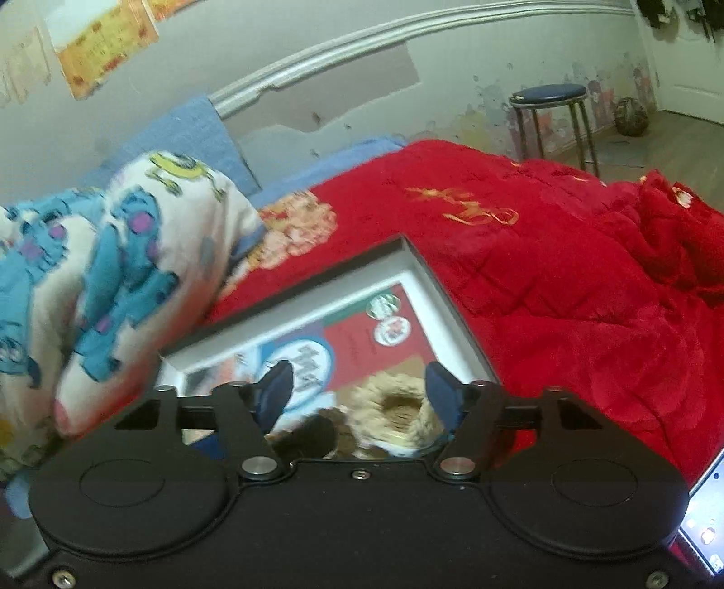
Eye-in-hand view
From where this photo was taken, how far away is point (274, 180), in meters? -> 1.134 meters
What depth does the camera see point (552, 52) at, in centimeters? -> 118.8 centimeters
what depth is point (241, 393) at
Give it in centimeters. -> 9.0 centimeters
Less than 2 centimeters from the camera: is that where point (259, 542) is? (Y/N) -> N
